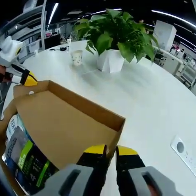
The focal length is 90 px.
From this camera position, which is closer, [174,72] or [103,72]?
[103,72]

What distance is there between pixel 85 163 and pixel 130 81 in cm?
37.6

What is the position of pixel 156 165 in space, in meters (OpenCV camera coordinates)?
(0.144, 0.173, 0.130)

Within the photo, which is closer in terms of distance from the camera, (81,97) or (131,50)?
(81,97)

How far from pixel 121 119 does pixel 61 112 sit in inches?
5.71

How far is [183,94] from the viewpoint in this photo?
0.35 meters

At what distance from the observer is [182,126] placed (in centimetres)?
20.1

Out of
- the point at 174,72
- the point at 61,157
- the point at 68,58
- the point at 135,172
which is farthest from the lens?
the point at 174,72

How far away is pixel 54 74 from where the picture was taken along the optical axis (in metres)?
0.41

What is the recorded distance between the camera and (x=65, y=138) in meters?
0.14

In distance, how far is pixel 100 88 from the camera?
329 millimetres

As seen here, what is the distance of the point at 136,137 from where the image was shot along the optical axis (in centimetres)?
19.6

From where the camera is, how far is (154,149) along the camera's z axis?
0.535 ft

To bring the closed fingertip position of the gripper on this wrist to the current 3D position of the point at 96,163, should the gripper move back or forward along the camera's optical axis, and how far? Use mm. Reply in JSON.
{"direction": "back", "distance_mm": 58}

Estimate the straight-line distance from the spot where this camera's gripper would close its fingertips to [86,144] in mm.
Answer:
60

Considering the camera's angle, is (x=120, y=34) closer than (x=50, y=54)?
Yes

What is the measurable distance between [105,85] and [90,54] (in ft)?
1.37

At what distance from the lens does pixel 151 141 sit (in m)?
0.18

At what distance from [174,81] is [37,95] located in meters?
0.80

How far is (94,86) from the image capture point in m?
0.34

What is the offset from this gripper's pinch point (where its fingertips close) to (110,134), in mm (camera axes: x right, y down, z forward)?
(-3, 13, 54)

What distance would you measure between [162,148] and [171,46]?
5.71 meters

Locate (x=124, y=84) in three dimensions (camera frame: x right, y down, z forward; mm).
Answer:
(113, -60, 354)

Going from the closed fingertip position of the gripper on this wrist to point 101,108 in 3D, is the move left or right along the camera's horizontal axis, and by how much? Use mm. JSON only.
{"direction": "left", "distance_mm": 22}

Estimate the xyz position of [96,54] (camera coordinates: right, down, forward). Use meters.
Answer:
(-0.022, -0.353, 0.631)

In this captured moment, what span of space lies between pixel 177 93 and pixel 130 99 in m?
0.35

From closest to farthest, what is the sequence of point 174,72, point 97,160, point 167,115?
point 97,160, point 167,115, point 174,72
